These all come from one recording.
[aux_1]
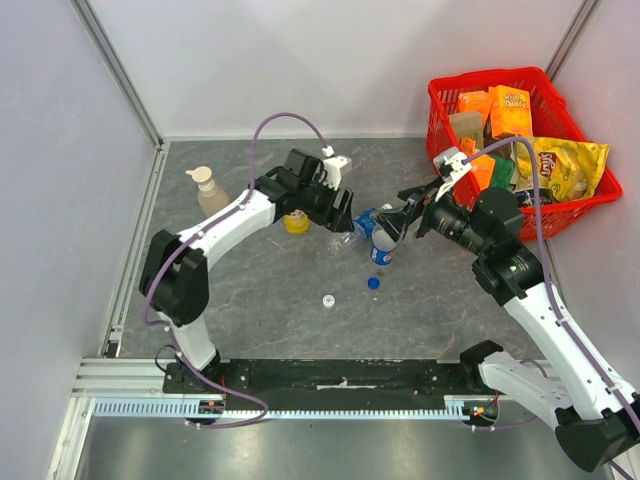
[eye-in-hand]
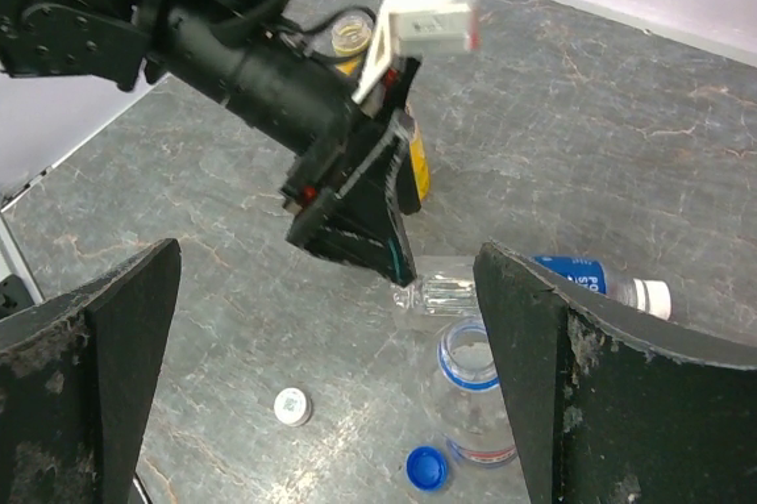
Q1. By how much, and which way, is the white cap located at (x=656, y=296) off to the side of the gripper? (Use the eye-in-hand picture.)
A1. 9.7 in to the right

